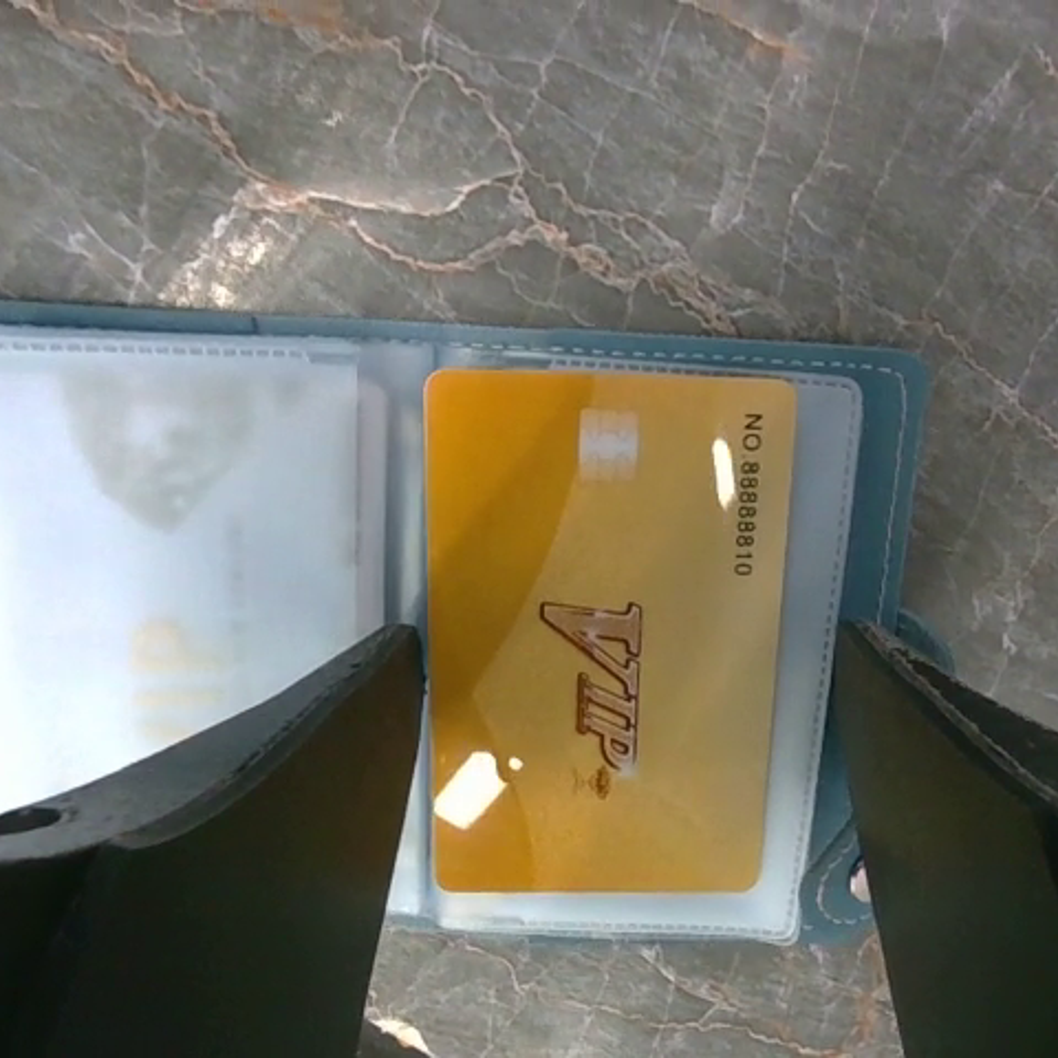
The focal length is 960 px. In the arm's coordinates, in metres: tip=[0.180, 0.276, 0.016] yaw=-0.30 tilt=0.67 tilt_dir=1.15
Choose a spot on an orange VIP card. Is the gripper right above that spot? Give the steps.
Orange VIP card: pixel (602, 474)
Spot straight below the gripper: (627, 641)
Gap right in the picture ≈ -0.003 m
Gap up in the picture ≈ 0.027 m
Picture right, in the arm's axes = (cos(yaw), sin(yaw)) = (cos(-0.30), sin(-0.30)) = (0.955, -0.296)
Picture up, in the arm's axes = (-sin(yaw), cos(yaw)) = (0.296, 0.955)
Move = gap right × picture right + gap up × picture up = -0.003 × (0.955, -0.296) + 0.027 × (0.296, 0.955) = (0.005, 0.027) m
Goal = tip + move = (0.180, 0.276) + (0.005, 0.027) = (0.185, 0.303) m
Distance to move = √(0.005² + 0.027²) = 0.027 m
Lined up (within 0.02 m)? 0.027 ≥ 0.02, so no
